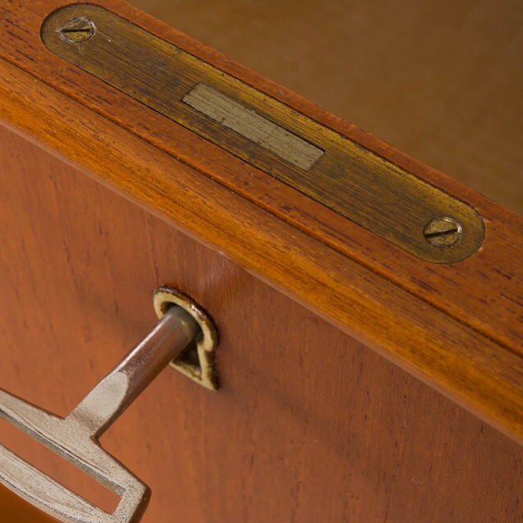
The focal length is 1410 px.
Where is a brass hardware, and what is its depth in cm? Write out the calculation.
Position in the image: (265, 134)
Edges: (47, 17), (476, 248)
Apparent span = √((476 - 47)² + (248 - 17)²) = 487 px
Actual span ≈ 6.5 cm
Depth = focal length × actual span / apparent span = 1410 × 6.5 / 487 = 18.8 cm
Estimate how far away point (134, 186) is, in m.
0.185
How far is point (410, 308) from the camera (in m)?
0.171
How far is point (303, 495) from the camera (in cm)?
21.4
